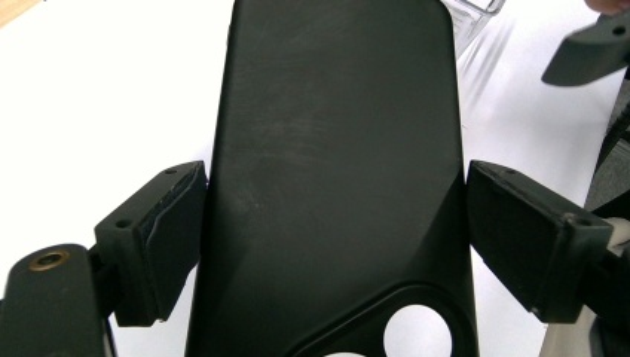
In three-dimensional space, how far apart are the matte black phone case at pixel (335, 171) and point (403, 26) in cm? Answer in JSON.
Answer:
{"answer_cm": 5.3}
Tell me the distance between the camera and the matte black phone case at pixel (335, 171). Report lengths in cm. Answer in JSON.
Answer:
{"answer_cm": 8.9}
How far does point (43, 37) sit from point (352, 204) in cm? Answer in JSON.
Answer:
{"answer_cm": 33.0}
